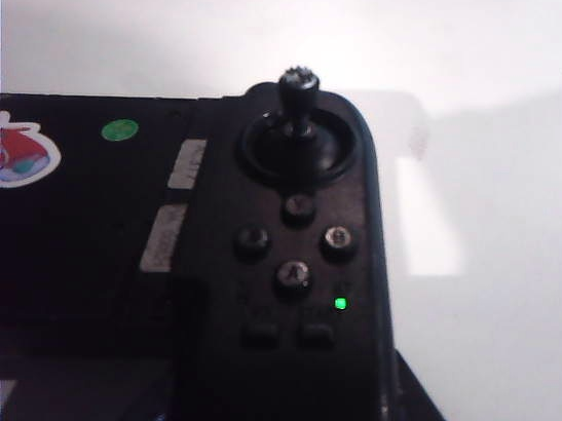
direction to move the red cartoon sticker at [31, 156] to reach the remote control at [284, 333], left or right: right
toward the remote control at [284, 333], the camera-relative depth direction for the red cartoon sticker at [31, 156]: closer
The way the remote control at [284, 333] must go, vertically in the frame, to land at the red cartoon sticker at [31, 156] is up.
